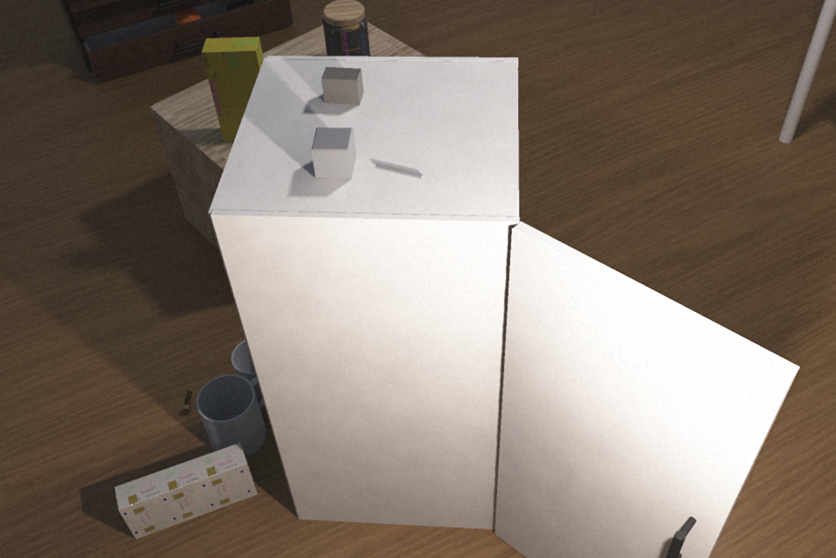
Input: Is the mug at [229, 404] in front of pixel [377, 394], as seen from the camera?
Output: No.
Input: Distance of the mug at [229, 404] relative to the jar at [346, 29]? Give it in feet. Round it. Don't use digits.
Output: Two feet.
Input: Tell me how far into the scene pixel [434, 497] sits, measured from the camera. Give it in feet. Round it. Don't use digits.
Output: Four feet.
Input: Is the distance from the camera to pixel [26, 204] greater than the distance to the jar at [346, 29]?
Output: Yes.
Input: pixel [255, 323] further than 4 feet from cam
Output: No.
